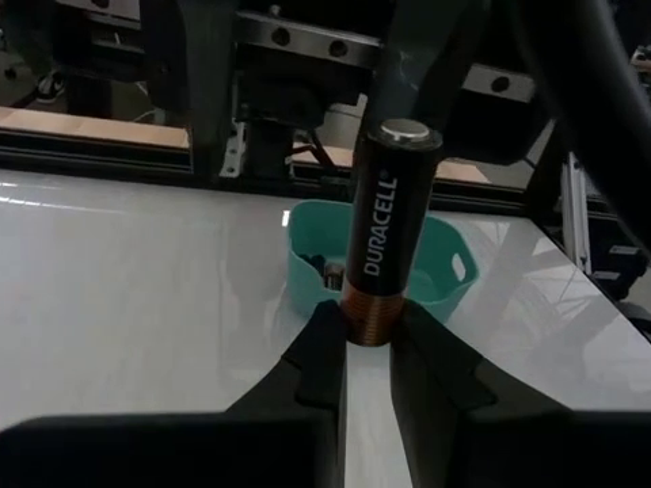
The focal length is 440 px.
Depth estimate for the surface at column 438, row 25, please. Somewhere near 13.2 centimetres.
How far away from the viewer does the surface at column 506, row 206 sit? Roughly 59.0 centimetres.
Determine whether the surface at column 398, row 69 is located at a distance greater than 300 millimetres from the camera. No
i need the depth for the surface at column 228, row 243 43.3 centimetres, roughly.
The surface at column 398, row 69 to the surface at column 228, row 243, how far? About 32.8 centimetres.
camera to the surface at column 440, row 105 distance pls About 14.5 centimetres.
